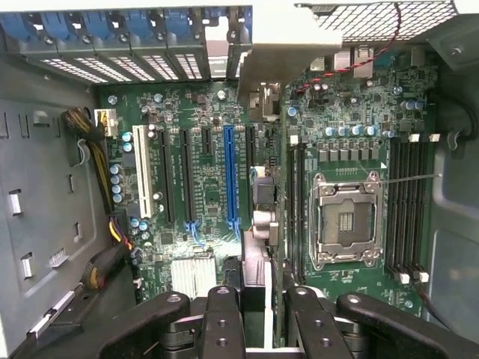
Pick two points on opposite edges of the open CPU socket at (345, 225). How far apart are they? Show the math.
Actual size: about 8.3 cm
Opposite edges: (344, 182), (346, 261)
Apparent size = sqrt((346 - 344)^2 + (261 - 182)^2) = 79 px
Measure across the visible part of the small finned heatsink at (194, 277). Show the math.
Actual size: about 4.5 cm
Opposite edges: (171, 280), (215, 276)
Apparent size = sqrt((215 - 171)^2 + (280 - 276)^2) = 44 px
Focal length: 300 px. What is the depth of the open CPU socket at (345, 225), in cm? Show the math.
Distance = focal length * actual size / apparent size = 300 * 8.3 / 79 = 31.5 cm
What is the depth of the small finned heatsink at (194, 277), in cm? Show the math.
Distance = focal length * actual size / apparent size = 300 * 4.5 / 44 = 30.7 cm
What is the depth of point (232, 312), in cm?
9.2
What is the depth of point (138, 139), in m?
0.265
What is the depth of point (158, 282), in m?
0.300
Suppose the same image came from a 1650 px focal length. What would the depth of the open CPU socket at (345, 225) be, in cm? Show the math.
Distance = focal length * actual size / apparent size = 1650 * 8.3 / 79 = 173.4 cm
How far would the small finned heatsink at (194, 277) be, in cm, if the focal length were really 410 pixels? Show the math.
Distance = focal length * actual size / apparent size = 410 * 4.5 / 44 = 41.9 cm
